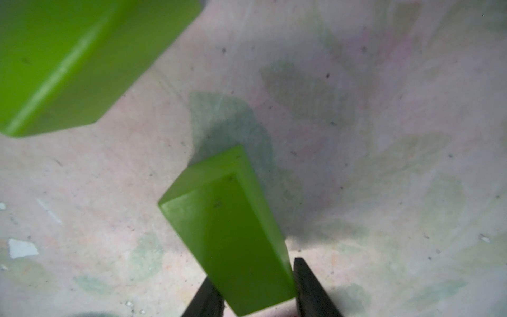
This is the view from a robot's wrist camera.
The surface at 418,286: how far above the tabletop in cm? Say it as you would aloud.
zero centimetres
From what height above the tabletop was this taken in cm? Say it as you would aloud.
eight centimetres
